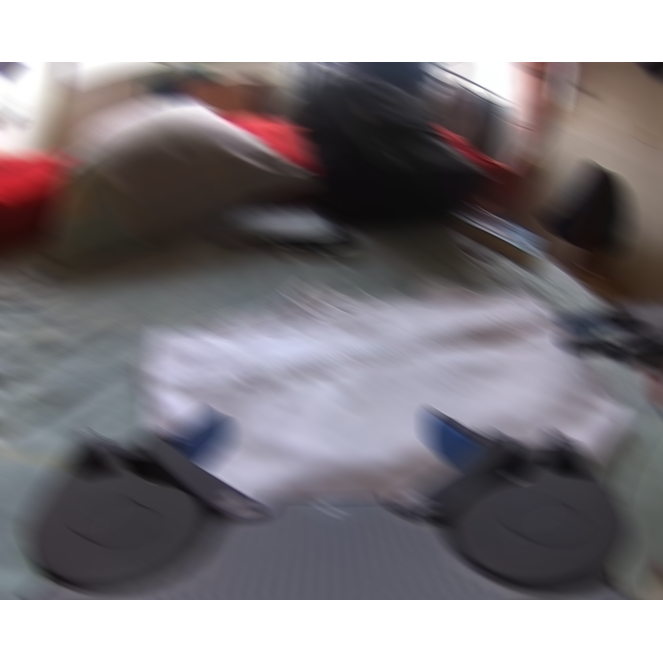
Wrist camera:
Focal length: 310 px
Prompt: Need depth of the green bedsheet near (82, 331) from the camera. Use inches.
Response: ~9.5 in

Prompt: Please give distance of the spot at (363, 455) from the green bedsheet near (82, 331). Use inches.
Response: ~11.4 in

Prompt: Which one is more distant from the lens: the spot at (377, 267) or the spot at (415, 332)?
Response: the spot at (377, 267)

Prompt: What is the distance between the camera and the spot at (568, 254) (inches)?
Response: ~47.3 in

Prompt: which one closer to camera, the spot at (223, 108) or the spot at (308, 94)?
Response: the spot at (308, 94)

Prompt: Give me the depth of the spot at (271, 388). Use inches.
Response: ~8.7 in

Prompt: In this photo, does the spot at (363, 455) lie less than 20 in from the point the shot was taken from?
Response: yes

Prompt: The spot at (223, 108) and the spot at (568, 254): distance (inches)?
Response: ~74.9 in

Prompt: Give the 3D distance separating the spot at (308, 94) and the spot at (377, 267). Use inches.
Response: ~16.9 in

